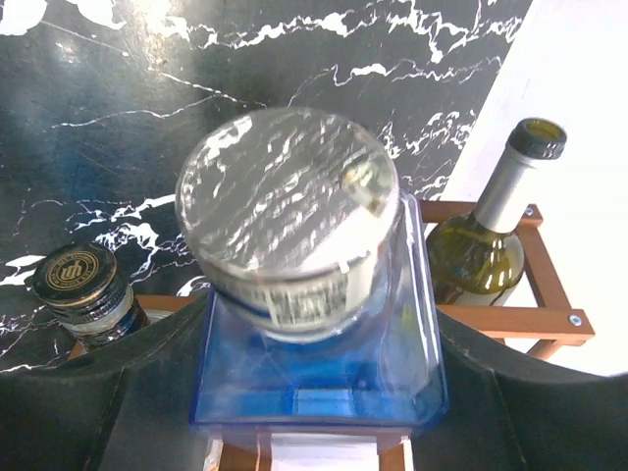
Going straight from the silver cap located at (287, 196) to the point at (251, 186) covers 0.7 centimeters.
From the blue square bottle located at (324, 378) to the point at (406, 32) it is 32.9 centimeters.
From the lens, the blue square bottle located at (324, 378) is about 8.6 centimeters away.
The z-distance from the camera to the silver cap located at (287, 196) is 7.2 centimeters.
The difference in camera distance, the point at (406, 32) minus the point at (503, 201), is 9.4 centimeters.
